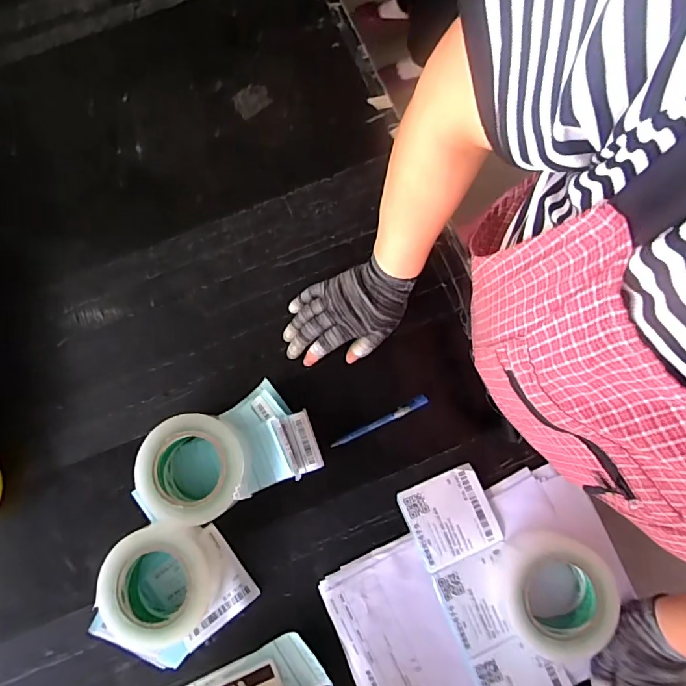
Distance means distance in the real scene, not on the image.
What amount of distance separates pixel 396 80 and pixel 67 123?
131.7 centimetres

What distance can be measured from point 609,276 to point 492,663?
20.03 inches

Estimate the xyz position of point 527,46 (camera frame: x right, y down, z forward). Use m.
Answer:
(0.093, -0.150, 0.223)

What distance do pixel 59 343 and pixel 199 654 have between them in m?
0.419

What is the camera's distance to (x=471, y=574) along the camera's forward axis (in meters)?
0.535

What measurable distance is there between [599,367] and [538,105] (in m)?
0.146

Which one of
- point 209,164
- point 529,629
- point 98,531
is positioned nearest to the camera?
point 529,629

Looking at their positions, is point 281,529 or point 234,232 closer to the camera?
point 281,529

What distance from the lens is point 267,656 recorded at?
51.2cm

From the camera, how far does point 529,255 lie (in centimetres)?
28.5

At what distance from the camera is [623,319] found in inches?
8.92

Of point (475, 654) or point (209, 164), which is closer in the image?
point (475, 654)

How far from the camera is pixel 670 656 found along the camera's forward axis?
1.584 ft

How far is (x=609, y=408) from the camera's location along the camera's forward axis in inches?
10.73

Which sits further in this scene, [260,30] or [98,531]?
[260,30]

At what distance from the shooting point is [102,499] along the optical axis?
0.551 meters

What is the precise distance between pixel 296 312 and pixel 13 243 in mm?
430

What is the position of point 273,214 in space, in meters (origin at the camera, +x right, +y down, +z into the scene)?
(-0.096, -0.179, 0.613)

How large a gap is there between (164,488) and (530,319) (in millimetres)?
436

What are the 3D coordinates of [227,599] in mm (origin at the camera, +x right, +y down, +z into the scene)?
(-136, 301, 518)

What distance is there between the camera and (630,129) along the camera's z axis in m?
0.189

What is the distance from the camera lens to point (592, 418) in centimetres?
28.2

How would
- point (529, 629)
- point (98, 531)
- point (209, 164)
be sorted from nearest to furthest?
1. point (529, 629)
2. point (98, 531)
3. point (209, 164)
